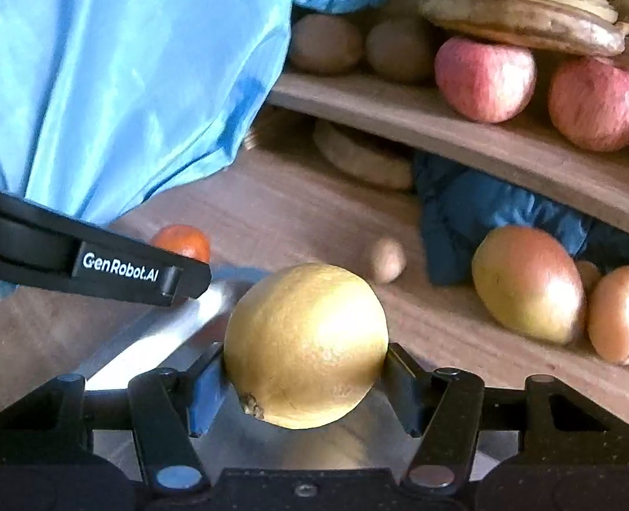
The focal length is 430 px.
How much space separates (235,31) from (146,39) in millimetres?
67

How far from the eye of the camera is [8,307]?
0.229 m

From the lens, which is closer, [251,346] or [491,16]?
[251,346]

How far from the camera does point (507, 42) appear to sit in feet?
0.666

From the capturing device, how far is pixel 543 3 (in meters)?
0.172

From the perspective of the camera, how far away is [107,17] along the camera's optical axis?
230mm

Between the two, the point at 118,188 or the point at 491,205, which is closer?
the point at 491,205

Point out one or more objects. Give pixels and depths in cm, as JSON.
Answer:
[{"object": "yellow lemon", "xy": [306, 345], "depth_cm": 10.9}]

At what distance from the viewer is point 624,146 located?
19.3 cm

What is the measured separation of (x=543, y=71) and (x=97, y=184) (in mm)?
309

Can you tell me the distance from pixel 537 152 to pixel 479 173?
3.7 cm

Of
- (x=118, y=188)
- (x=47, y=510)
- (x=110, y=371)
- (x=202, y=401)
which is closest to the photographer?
(x=47, y=510)

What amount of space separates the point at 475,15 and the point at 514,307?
15.7 cm

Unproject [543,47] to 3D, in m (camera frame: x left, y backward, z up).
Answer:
(-0.127, -0.190, 0.113)

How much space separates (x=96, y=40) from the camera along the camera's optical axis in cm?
23.1

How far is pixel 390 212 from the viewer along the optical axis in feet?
0.932

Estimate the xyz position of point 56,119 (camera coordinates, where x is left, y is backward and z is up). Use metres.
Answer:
(0.161, -0.222, 0.084)

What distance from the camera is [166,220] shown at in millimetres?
290
